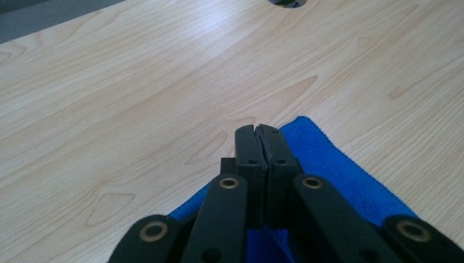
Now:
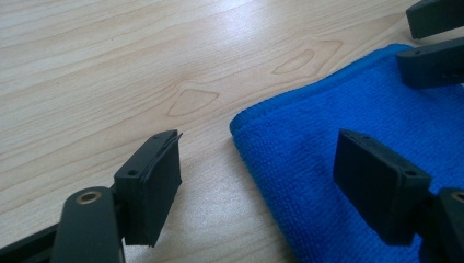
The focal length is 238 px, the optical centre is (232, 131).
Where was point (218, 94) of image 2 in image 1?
[134, 195]
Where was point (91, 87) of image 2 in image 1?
[12, 205]
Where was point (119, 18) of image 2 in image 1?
[44, 122]
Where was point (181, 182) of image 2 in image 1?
out of view
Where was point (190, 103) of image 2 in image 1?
[108, 209]
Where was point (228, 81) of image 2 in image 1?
[144, 179]
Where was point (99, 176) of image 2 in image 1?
out of view
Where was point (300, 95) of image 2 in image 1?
[203, 194]
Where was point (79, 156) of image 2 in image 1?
out of view
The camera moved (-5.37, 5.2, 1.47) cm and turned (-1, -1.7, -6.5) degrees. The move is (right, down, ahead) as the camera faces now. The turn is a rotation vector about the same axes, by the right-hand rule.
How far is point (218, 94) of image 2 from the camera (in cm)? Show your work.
In image 1: (134, 195)
Lens distortion: small
Without the rotation = (134, 195) rotated by (1, 1.7, 6.5) degrees = (136, 179)
Disparity in y = 179 − 94 = 85 px
Pixels from centre = 179 − 131 = 48 px
Depth = (focal length × move down − pixels from centre × move ahead) / disparity = (238 × 5.2 − 48 × 1.47) / 85 = (1237.6 − 70.56) / 85 = 1167.04 / 85 = 13.7 cm
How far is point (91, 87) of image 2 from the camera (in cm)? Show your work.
In image 1: (12, 205)
Lens distortion: small
Without the rotation = (12, 205) rotated by (1, 1.7, 6.5) degrees = (19, 174)
Disparity in y = 174 − 87 = 87 px
Pixels from centre = 174 − 131 = 43 px
Depth = (focal length × move down − pixels from centre × move ahead) / disparity = (238 × 5.2 − 43 × 1.47) / 87 = (1237.6 − 63.21) / 87 = 1174.39 / 87 = 13.5 cm
